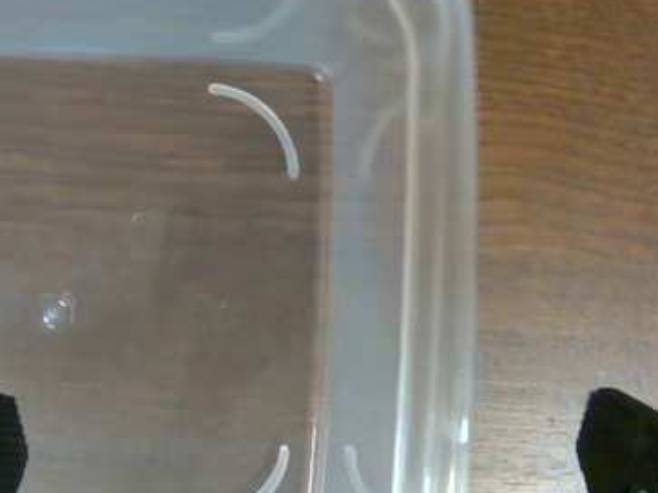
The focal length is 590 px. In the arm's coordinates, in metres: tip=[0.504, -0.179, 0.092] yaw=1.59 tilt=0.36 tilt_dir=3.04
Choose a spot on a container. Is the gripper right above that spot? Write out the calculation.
Container: at (100, 162)
Where the gripper would land: (289, 288)
Error right in the picture ≈ -0.060 m
Error up in the picture ≈ 0.040 m
Picture right, in the arm's axes = (cos(yaw), sin(yaw)) = (cos(1.59), sin(1.59)) = (-0.019, 1.000)
Picture up, in the arm's axes = (-sin(yaw), cos(yaw)) = (-1.000, -0.019)
Move = error right · picture right + error up · picture up = -0.060 · (-0.019, 1.000) + 0.040 · (-1.000, -0.019) = (-0.039, -0.061) m
Goal = tip + move = (0.504, -0.179) + (-0.039, -0.061) = (0.465, -0.240) m
Distance to move = √((-0.039)² + (-0.061)²) = 0.072 m
Lined up (within 0.02 m)? 0.072 ≥ 0.02, so no
